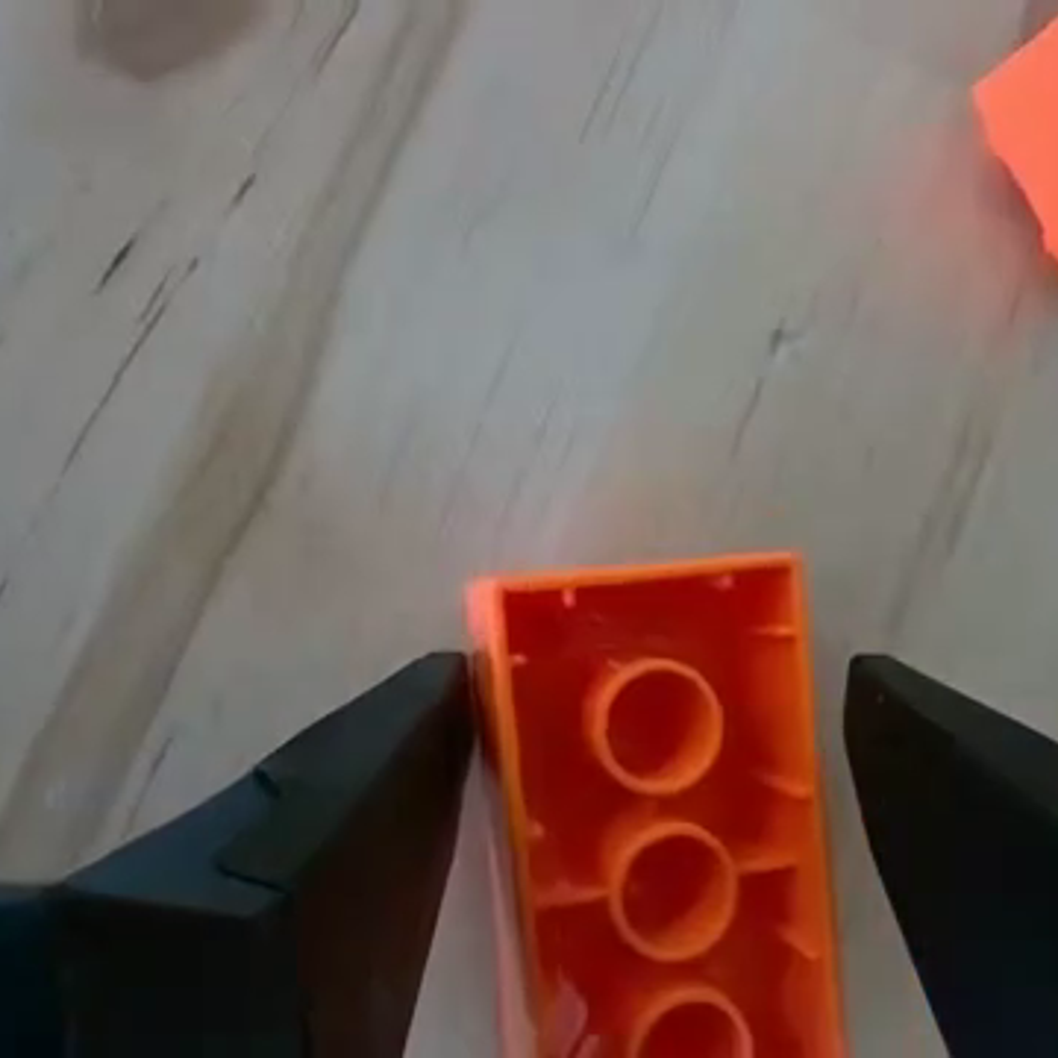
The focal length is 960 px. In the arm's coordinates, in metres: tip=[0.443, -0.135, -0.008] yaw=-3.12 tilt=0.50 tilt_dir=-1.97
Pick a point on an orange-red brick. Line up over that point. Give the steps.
Orange-red brick: at (662, 839)
Going straight down, the gripper lands at: (673, 703)
Error right in the picture ≈ -0.005 m
Error up in the picture ≈ -0.012 m
Picture right, in the arm's axes = (cos(yaw), sin(yaw)) = (cos(-3.12), sin(-3.12)) = (-1.000, -0.022)
Picture up, in the arm's axes = (-sin(yaw), cos(yaw)) = (0.022, -1.000)
Move = error right × picture right + error up × picture up = -0.005 × (-1.000, -0.022) + (-0.012) × (0.022, -1.000) = (0.005, 0.012) m
Target = tip + move = (0.443, -0.135) + (0.005, 0.012) = (0.448, -0.123) m
Length of the move = √(0.005² + 0.012²) = 0.013 m
Already lined up (within 0.02 m)? 0.013 < 0.02, so yes
